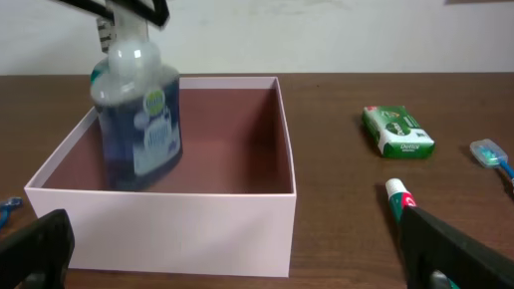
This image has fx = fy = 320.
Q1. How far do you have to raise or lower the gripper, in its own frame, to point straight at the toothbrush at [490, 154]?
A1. Down by 12.9 cm.

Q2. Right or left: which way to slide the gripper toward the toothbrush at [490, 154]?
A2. Right.

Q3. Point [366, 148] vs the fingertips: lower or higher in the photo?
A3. Higher.

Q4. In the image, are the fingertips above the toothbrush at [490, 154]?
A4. No.

